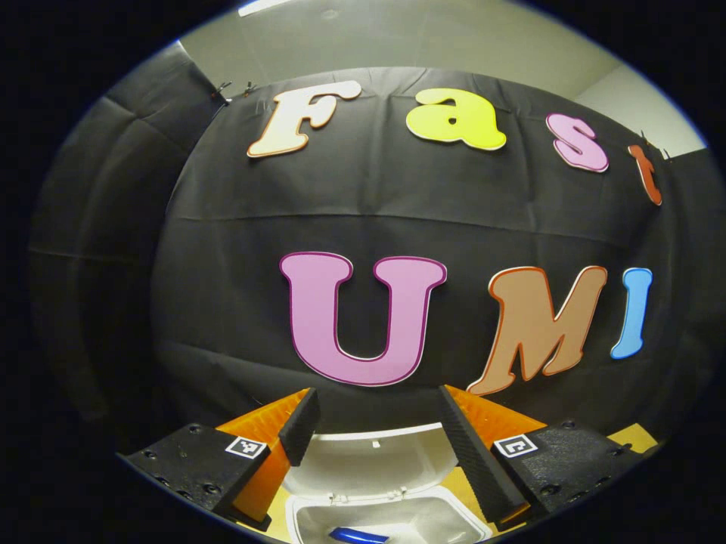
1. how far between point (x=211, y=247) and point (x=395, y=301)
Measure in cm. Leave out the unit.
44.4
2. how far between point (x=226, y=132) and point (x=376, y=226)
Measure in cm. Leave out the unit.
59.7
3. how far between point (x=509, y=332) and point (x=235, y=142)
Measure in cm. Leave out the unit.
82.1
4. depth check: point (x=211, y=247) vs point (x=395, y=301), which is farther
point (x=211, y=247)
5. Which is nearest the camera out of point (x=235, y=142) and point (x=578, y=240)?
point (x=578, y=240)
